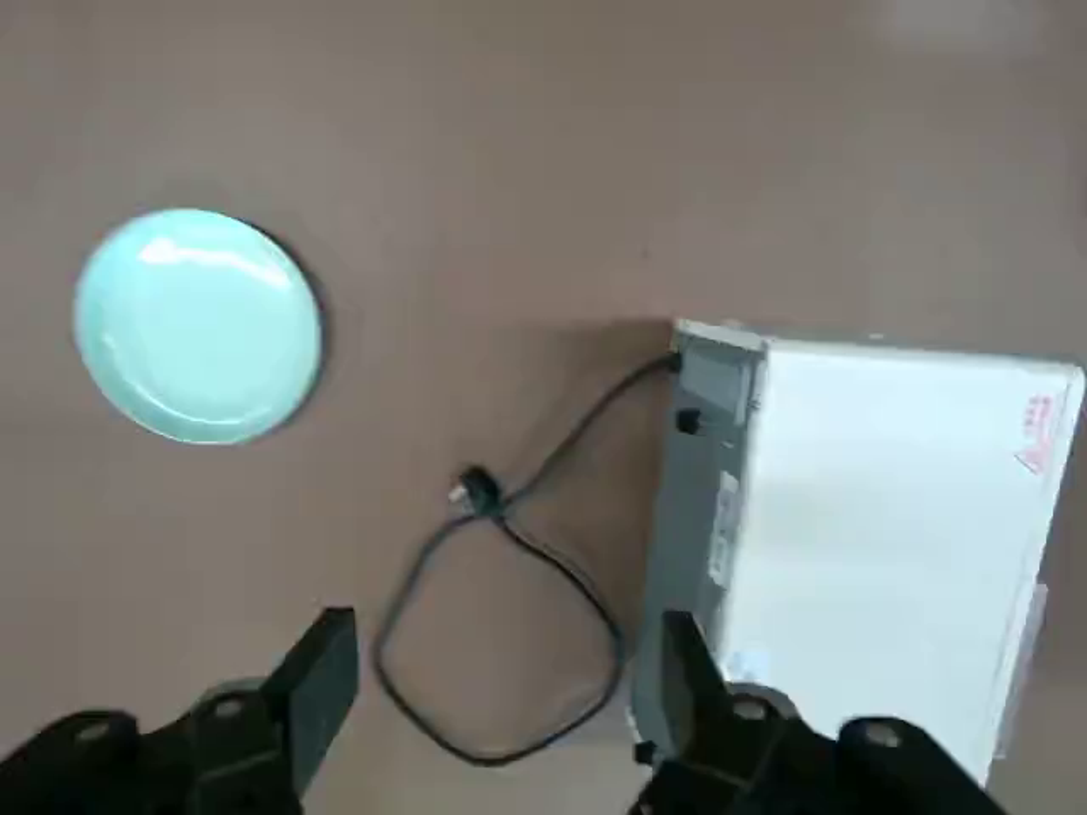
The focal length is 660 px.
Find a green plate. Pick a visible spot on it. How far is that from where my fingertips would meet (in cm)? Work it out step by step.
Where the fingertips would meet: at (511, 630), depth ≈ 15.6 cm
Green plate: at (197, 321), depth ≈ 52.9 cm
Ahead = object depth - fingertip depth = 52.9 - 15.6 = 37.3 cm
Right of the fingertips ≈ -27.3 cm
Down from the fingertips ≈ -12.8 cm
Straight-line distance = √(ahead² + right² + down²) = √(37.3² + (-27.3)² + (-12.8)²) = 48.0 cm
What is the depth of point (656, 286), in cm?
55.7
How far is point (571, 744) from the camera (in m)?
0.639
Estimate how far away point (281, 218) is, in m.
0.524
